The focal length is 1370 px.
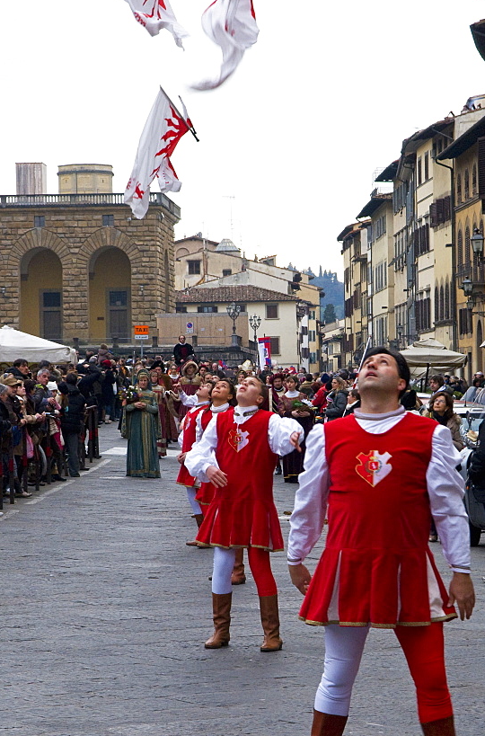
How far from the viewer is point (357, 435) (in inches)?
199

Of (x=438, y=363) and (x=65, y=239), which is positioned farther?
(x=65, y=239)

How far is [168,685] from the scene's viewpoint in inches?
274

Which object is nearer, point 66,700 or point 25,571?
point 66,700

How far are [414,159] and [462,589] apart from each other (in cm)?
5963

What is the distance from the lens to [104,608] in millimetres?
9531

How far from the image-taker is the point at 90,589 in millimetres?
10453

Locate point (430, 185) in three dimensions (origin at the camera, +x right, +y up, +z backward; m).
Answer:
(8.03, 7.78, -58.55)

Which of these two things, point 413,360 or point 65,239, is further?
point 65,239

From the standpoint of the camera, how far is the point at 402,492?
4992mm

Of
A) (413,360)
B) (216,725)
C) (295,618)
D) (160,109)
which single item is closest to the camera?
(216,725)

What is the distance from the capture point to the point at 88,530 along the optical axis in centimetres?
1467

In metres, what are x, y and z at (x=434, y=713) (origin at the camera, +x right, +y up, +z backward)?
(0.68, -1.22, -4.85)

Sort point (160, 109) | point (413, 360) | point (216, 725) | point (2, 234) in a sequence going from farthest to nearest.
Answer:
point (2, 234) → point (413, 360) → point (160, 109) → point (216, 725)

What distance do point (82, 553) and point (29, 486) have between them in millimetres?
7312

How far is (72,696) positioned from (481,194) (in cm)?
3113

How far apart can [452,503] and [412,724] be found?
1.54 metres

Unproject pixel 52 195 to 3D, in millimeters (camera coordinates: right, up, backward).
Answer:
(-10341, 9387, -74626)

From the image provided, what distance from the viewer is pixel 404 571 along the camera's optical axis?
5.00 metres

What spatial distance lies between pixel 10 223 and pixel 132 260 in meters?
7.24

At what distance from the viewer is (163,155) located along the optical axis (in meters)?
19.4

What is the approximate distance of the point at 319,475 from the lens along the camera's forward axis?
5.17 metres

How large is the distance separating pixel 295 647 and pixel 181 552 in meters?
4.80
